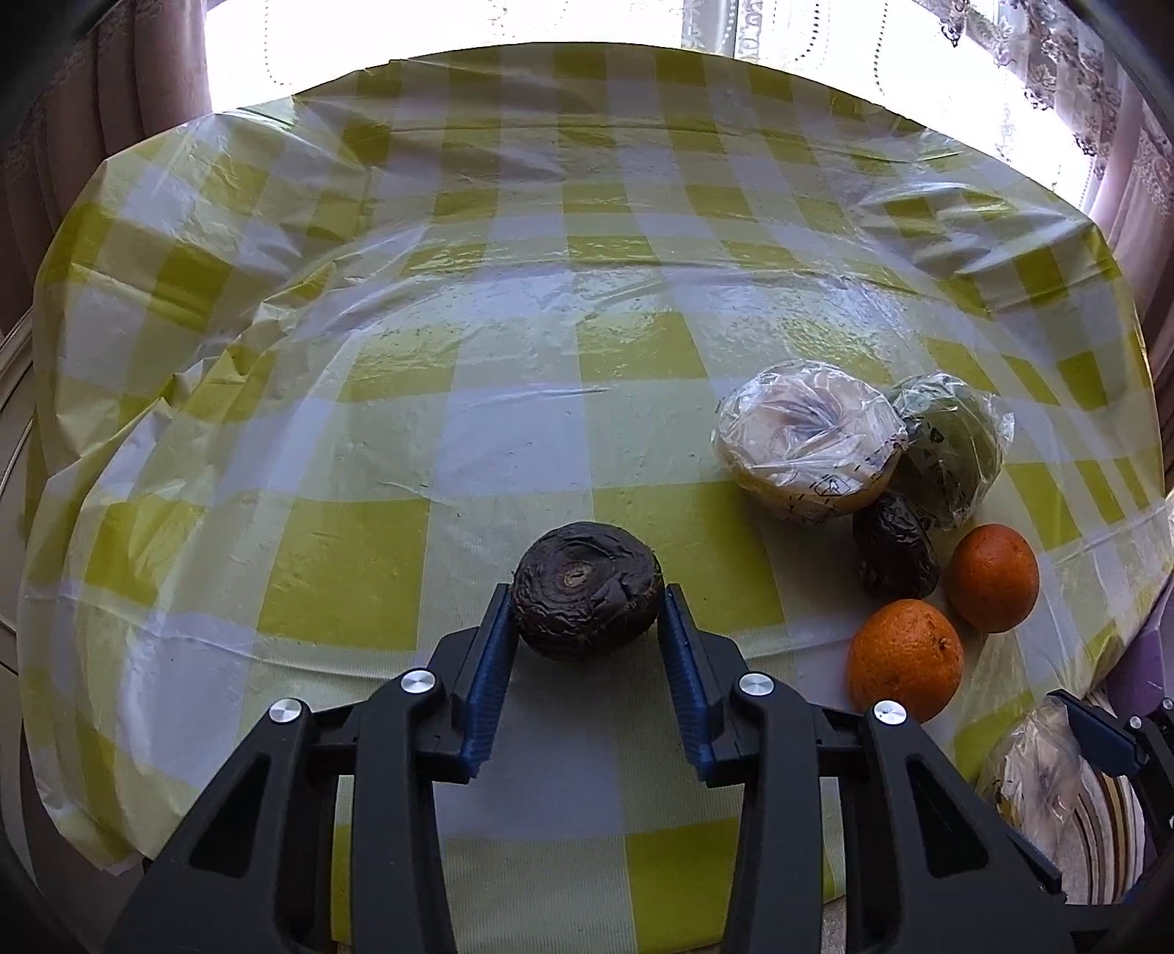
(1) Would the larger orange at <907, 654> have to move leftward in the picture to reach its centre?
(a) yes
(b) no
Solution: a
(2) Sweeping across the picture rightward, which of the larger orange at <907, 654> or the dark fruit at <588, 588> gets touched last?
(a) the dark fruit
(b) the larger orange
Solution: b
